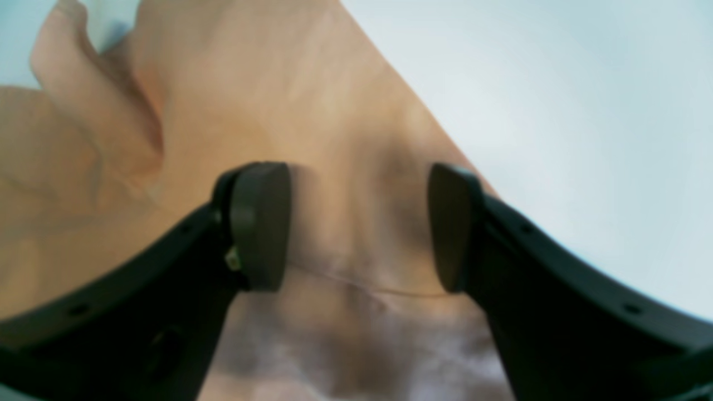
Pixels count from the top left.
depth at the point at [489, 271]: 77 millimetres
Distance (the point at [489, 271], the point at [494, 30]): 108 millimetres
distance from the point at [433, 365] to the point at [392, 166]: 77 millimetres
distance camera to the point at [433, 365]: 110 millimetres
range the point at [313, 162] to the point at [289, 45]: 59 millimetres
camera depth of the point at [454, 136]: 124 millimetres
